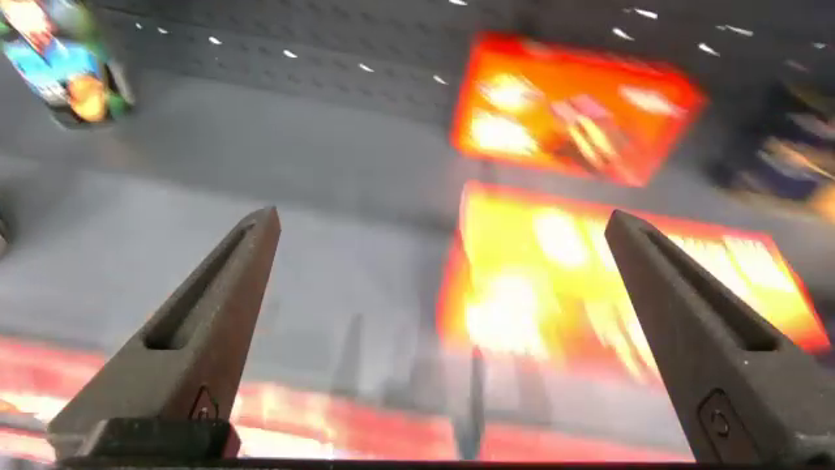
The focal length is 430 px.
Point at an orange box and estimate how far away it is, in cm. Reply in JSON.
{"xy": [569, 111], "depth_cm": 39.8}
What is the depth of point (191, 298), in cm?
8.6
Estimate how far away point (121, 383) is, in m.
0.068
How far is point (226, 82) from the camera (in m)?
0.463
